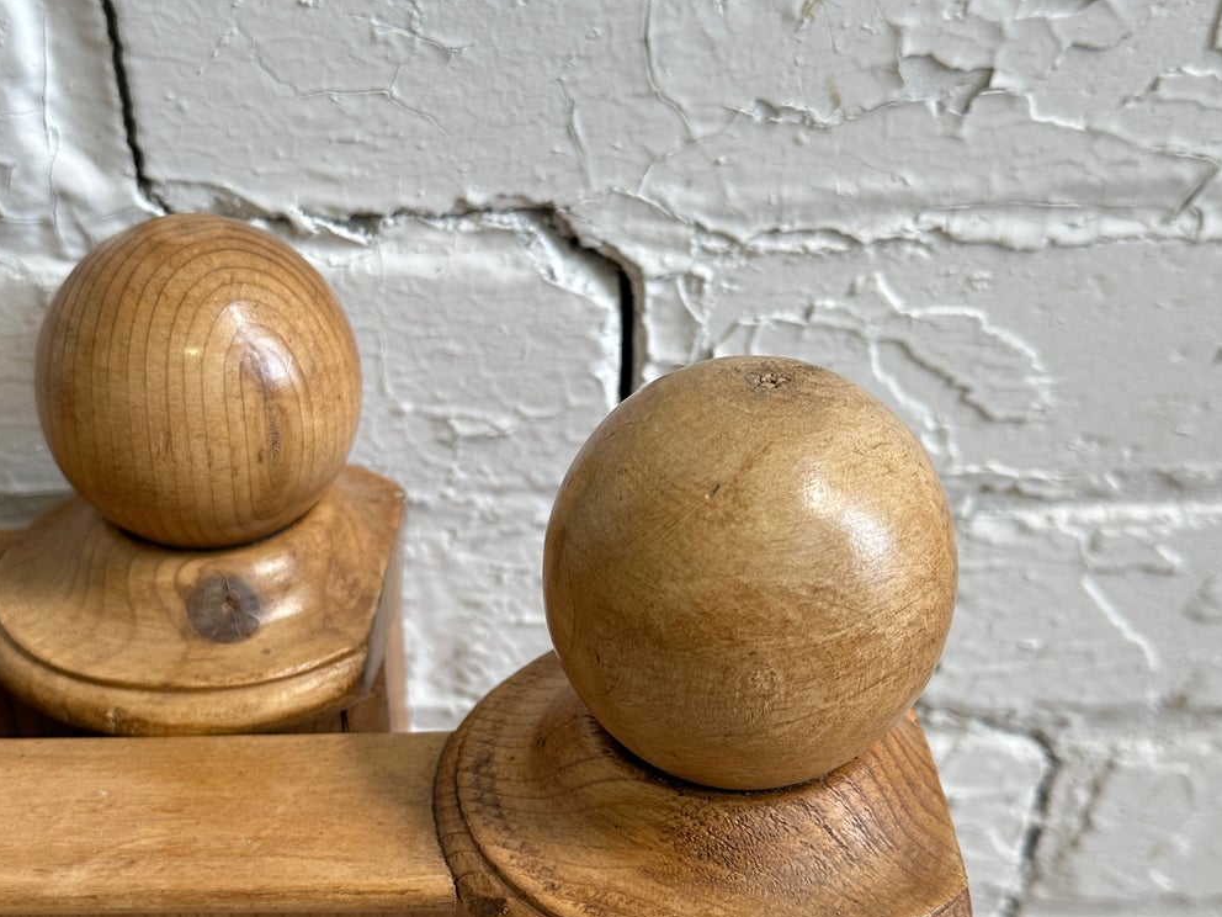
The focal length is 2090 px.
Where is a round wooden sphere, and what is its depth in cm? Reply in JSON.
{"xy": [748, 571], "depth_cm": 29.2}
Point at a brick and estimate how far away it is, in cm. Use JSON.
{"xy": [694, 56], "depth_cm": 41.9}
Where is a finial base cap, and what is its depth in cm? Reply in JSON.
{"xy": [699, 868], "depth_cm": 31.4}
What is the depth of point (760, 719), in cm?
30.0
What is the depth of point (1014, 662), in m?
0.499
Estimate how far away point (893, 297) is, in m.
0.447
